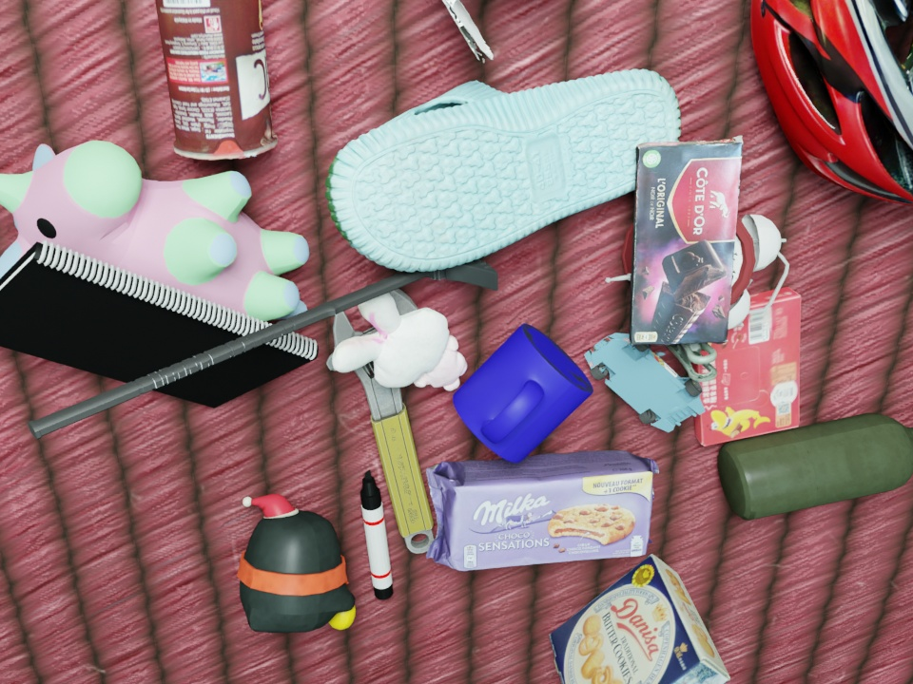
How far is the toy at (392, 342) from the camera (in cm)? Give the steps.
Edges: (327, 359), (465, 359)
Real span: about 10.9 cm
Span in pixels = 465 - 327 = 138 px
Focal length: about 870 px
Distance = focal length * real span / span in pixels = 870 * 10.9 / 138 = 68.7 cm
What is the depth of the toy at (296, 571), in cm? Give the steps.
Edges: (276, 493), (276, 632)
Real span: about 12.3 cm
Span in pixels = 632 - 493 = 139 px
Distance = focal length * real span / span in pixels = 870 * 12.3 / 139 = 77.0 cm
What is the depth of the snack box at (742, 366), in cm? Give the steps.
Edges: (753, 294), (751, 437)
Real span: about 12.4 cm
Span in pixels = sqrt((753 - 751)^2 + (437 - 294)^2) = 143 px
Distance = focal length * real span / span in pixels = 870 * 12.4 / 143 = 75.4 cm
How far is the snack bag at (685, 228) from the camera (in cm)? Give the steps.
Edges: (690, 142), (680, 343)
Real span: about 14.9 cm
Span in pixels = sqrt((690 - 680)^2 + (343 - 142)^2) = 201 px
Distance = focal length * real span / span in pixels = 870 * 14.9 / 201 = 64.5 cm
